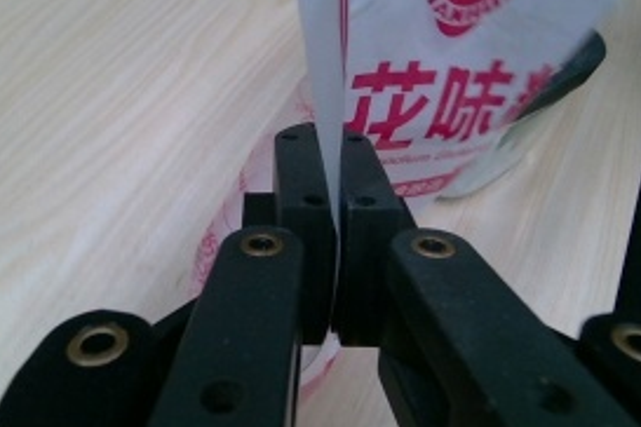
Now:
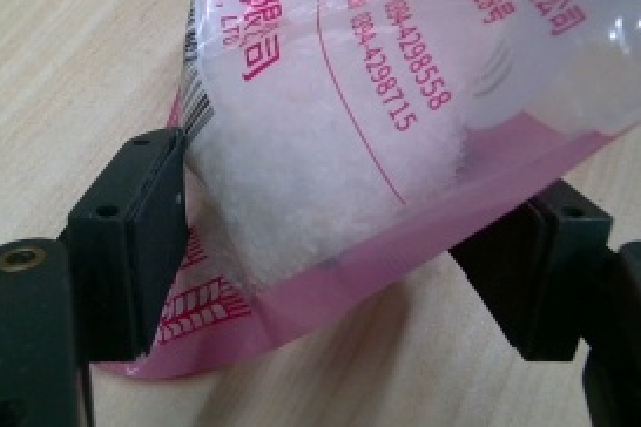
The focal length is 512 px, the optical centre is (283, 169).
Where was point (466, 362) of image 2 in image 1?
out of view
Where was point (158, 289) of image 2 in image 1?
on the gripper
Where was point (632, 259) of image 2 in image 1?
on the gripper
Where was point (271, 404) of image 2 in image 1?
out of view
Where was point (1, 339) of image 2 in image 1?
on the gripper
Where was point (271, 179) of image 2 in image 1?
out of view
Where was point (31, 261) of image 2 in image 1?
on the gripper
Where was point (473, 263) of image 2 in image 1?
on the gripper
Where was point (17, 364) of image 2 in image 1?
on the gripper
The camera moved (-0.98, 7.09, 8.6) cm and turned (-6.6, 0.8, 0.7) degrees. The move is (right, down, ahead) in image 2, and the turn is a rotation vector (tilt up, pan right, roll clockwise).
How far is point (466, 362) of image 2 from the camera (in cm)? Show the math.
Match in image 1: out of view, so can't triangulate
Depth by eye: about 11.1 cm
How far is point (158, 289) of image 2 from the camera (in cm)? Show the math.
Match in image 1: it moves with the camera, so can't triangulate
Depth by eye: about 7.7 cm
